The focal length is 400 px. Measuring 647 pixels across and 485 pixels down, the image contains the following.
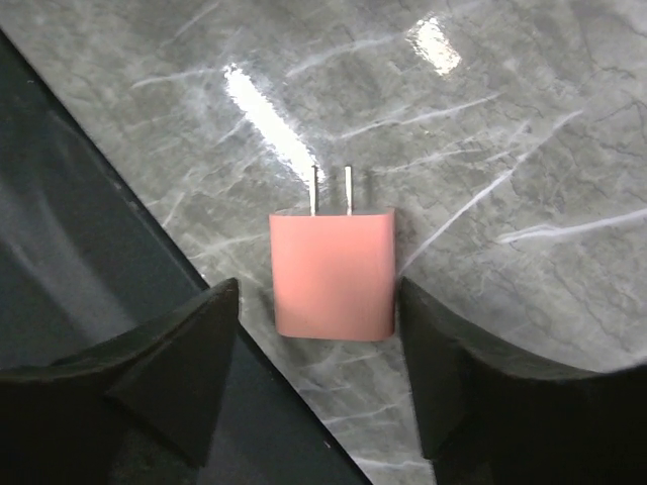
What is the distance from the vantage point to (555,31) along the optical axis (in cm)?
12.6

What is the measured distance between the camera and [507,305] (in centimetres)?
14.5

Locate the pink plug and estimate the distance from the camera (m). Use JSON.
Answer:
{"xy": [332, 273], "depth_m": 0.133}

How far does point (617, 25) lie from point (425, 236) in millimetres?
89

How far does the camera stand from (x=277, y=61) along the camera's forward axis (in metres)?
0.146

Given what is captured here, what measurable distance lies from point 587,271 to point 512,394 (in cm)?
10.6

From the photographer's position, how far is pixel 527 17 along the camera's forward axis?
0.127 meters

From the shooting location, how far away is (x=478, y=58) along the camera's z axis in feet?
0.433

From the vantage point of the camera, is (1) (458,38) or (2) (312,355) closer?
(1) (458,38)

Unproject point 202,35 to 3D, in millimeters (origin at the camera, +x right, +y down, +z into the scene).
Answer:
(-49, -78, 150)

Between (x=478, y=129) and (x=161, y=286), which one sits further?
(x=161, y=286)

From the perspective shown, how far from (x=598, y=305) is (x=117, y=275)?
0.193 metres

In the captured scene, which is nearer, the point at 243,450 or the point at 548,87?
the point at 548,87

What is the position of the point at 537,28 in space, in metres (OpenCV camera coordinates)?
(0.067, -0.068, 0.127)

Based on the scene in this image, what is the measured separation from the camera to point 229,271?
0.166 metres

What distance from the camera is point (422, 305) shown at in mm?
115

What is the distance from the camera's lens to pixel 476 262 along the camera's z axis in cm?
14.5

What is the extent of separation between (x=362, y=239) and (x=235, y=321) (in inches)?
2.20
